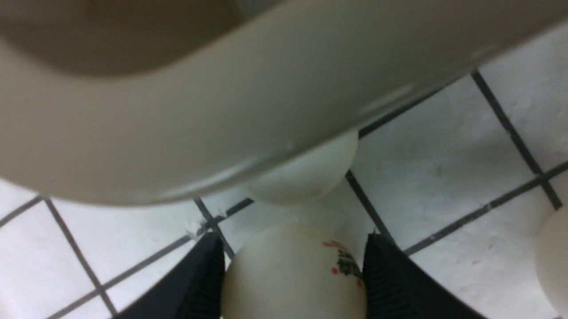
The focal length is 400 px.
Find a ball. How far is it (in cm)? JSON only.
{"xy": [293, 277], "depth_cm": 9.2}
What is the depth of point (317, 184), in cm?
11.6
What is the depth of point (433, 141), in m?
0.118
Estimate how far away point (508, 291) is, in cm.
11.8
